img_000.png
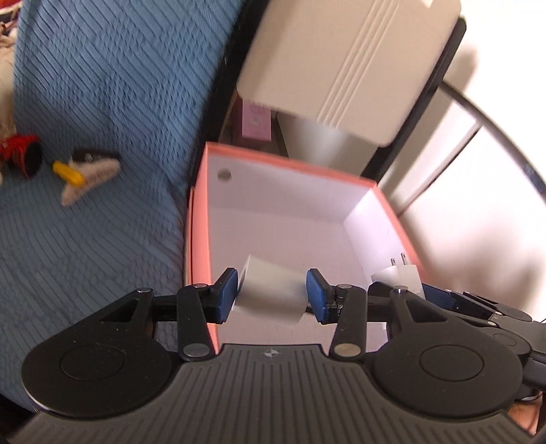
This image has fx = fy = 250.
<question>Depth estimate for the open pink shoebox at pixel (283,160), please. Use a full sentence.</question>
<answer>The camera is separated from the open pink shoebox at pixel (283,160) by 0.37 meters.</answer>
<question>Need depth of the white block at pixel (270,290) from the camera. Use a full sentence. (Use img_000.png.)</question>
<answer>The distance between the lens and the white block at pixel (270,290) is 0.13 meters.</answer>
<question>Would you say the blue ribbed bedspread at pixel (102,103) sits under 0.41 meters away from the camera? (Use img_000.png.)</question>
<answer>yes</answer>
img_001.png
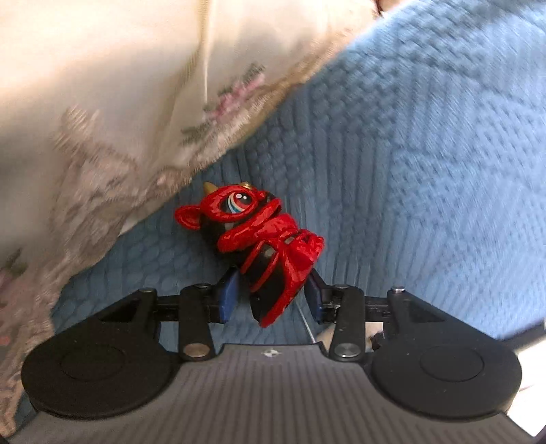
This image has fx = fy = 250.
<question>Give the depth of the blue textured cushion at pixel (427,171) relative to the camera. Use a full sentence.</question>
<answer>In this image, the depth of the blue textured cushion at pixel (427,171) is roughly 0.15 meters.</answer>
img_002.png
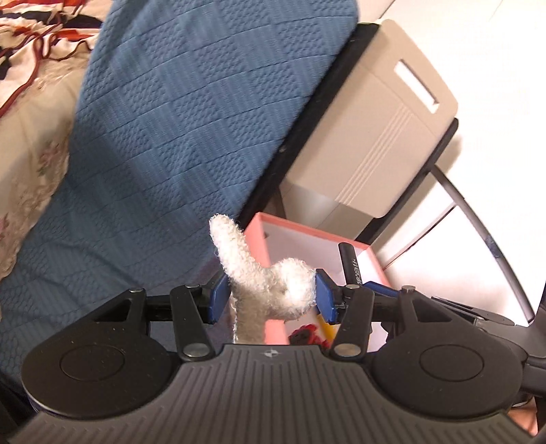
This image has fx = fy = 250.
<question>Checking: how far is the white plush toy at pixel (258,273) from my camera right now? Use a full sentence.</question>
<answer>The depth at the white plush toy at pixel (258,273) is 0.14 meters.</answer>
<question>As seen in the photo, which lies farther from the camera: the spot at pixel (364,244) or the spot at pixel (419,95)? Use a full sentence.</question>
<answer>Looking at the spot at pixel (364,244) and the spot at pixel (419,95), the one further back is the spot at pixel (364,244).</answer>
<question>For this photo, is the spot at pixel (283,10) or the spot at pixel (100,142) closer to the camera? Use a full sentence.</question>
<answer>Between the spot at pixel (100,142) and the spot at pixel (283,10), the nearer to the camera turns out to be the spot at pixel (283,10).</answer>
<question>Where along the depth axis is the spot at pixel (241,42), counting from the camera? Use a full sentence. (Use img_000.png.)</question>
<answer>The range from the camera to the spot at pixel (241,42) is 0.25 meters.</answer>
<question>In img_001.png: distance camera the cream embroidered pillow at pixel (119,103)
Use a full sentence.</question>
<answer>The camera sees the cream embroidered pillow at pixel (119,103) at a depth of 0.07 meters.</answer>
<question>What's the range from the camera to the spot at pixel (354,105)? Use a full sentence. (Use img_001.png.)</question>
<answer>Looking through the camera, the spot at pixel (354,105) is about 0.15 meters away.</answer>
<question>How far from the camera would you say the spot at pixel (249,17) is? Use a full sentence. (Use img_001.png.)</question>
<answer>Relative to the camera, the spot at pixel (249,17) sits at a depth of 0.09 meters.</answer>
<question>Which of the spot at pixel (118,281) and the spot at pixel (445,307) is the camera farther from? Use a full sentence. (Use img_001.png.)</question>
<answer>Depth comparison of the spot at pixel (118,281) and the spot at pixel (445,307): the farther is the spot at pixel (445,307).</answer>
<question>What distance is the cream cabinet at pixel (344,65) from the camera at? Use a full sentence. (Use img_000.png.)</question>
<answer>Looking through the camera, the cream cabinet at pixel (344,65) is about 0.30 meters away.</answer>
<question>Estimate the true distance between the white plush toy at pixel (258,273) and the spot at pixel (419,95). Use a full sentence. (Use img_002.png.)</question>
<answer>The spot at pixel (419,95) lies at a distance from the white plush toy at pixel (258,273) of about 0.47 meters.</answer>
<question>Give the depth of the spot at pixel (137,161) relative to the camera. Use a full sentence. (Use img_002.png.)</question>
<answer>Along the camera's viewing axis, the spot at pixel (137,161) is 0.39 meters out.</answer>
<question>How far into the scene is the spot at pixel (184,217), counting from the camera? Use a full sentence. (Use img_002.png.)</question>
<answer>Measured from the camera, the spot at pixel (184,217) is 0.46 meters away.</answer>
